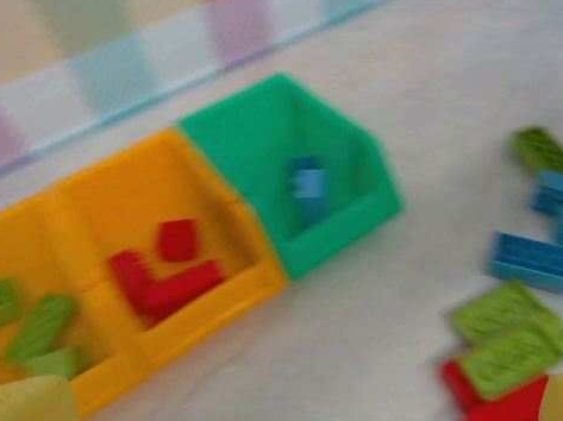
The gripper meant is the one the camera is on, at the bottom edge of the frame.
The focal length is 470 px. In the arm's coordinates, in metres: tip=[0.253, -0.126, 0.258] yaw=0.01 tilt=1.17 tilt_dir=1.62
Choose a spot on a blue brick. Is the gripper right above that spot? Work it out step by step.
Blue brick: pixel (542, 264)
Going straight down, the gripper lands: below the picture
Gap right in the picture ~ 0.164 m
Gap up in the picture ~ 0.176 m
Picture right, in the arm's axes = (cos(yaw), sin(yaw)) = (cos(0.01), sin(0.01)) = (1.000, 0.010)
Picture up, in the arm's axes = (-sin(yaw), cos(yaw)) = (-0.010, 1.000)
Move = gap right * picture right + gap up * picture up = 0.164 * (1.000, 0.010) + 0.176 * (-0.010, 1.000) = (0.162, 0.178) m
Goal = tip + move = (0.253, -0.126) + (0.162, 0.178) = (0.415, 0.052) m
Length of the move = sqrt(0.162**2 + 0.178**2) = 0.241 m
Lined up (within 0.02 m)? 0.241 >= 0.02, so no
